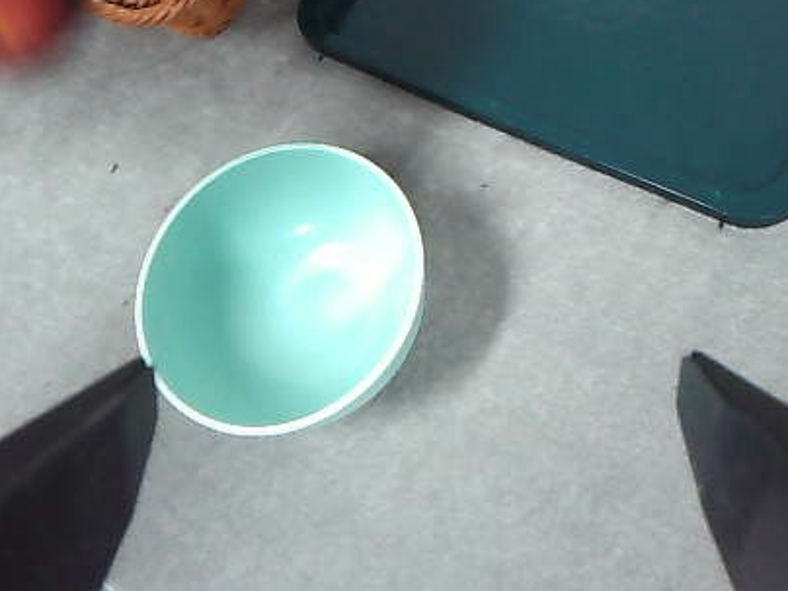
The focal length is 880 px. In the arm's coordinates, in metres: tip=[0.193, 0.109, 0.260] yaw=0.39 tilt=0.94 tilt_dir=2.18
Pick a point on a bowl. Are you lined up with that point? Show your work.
Bowl: pixel (281, 285)
Going straight down, the gripper lands at: (603, 578)
Offset right in the image ~ -0.132 m
Offset up in the image ~ 0.123 m
Image right, in the arm's axes = (cos(yaw), sin(yaw)) = (cos(0.39), sin(0.39)) = (0.925, 0.380)
Image up, in the arm's axes = (-sin(yaw), cos(yaw)) = (-0.380, 0.925)
Move = offset right * image right + offset up * image up = -0.132 * (0.925, 0.380) + 0.123 * (-0.380, 0.925) = (-0.169, 0.064) m
Target = tip + move = (0.193, 0.109) + (-0.169, 0.064) = (0.024, 0.173) m
Length of the move = sqrt((-0.169)**2 + 0.064**2) = 0.181 m
Lined up (within 0.02 m)? 0.181 >= 0.02, so no
